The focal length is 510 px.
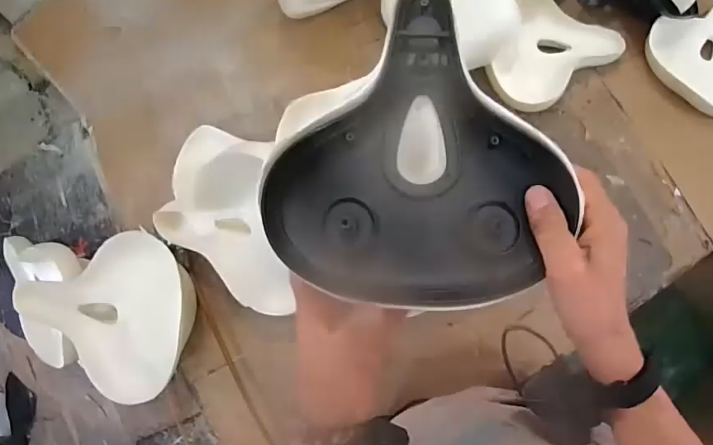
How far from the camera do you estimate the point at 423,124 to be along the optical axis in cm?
37.0

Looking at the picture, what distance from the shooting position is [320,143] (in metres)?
0.354

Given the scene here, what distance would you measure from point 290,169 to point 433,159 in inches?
4.05

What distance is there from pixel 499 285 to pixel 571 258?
0.056 m

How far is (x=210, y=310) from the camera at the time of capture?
0.757m

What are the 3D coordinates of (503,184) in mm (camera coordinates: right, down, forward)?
(104, -26, 349)

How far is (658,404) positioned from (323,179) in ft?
1.001

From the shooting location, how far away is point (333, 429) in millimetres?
345

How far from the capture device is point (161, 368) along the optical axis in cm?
61.2

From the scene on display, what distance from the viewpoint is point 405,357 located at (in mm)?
712

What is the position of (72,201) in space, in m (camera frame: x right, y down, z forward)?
(-0.516, -0.029, 0.815)

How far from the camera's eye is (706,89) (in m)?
0.697

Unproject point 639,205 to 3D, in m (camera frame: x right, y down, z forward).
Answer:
(0.448, -0.022, 0.719)

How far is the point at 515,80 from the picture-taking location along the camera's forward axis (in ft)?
2.424

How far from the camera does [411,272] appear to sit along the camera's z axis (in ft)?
1.148

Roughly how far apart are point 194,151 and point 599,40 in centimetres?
67.7

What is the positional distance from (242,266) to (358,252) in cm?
33.6

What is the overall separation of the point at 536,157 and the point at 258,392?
1.903 ft
